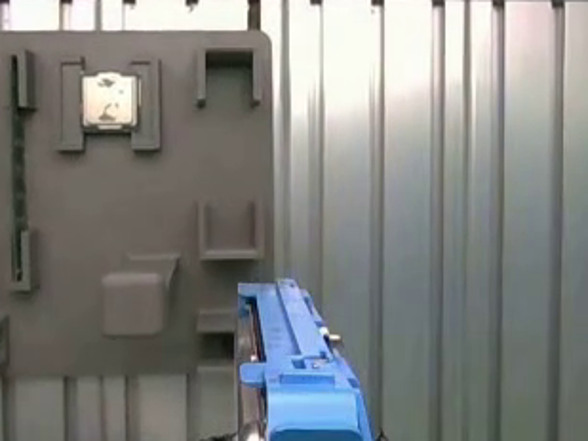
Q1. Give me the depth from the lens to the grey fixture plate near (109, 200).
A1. The camera is 46.3 cm from the grey fixture plate near (109, 200).

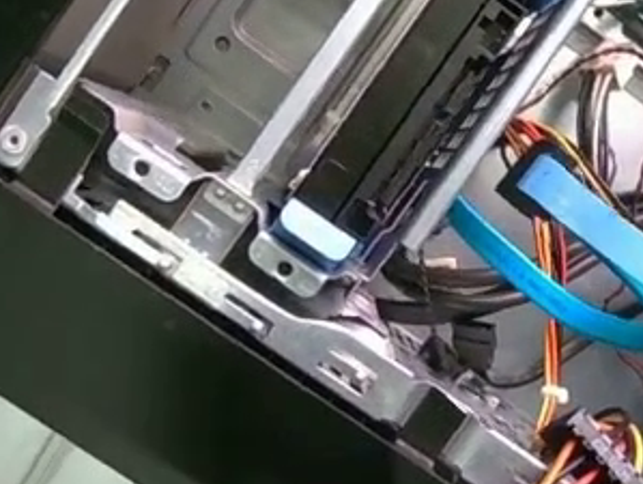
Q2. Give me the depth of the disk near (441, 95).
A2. The camera is 18.3 cm from the disk near (441, 95).

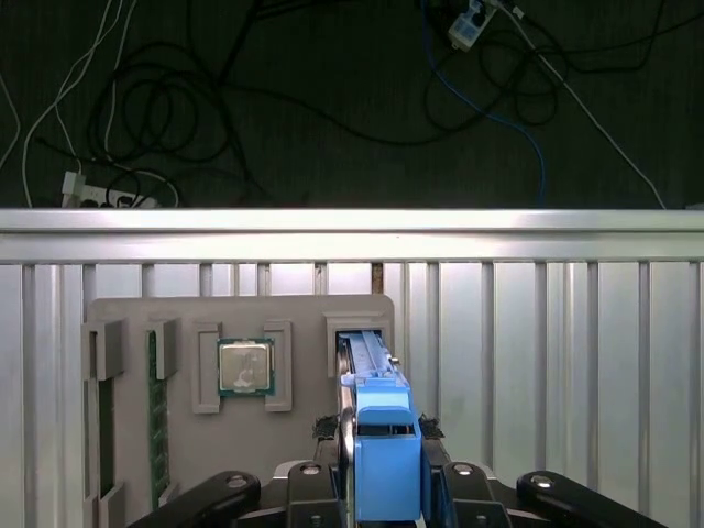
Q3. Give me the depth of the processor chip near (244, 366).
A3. The camera is 27.9 cm from the processor chip near (244, 366).

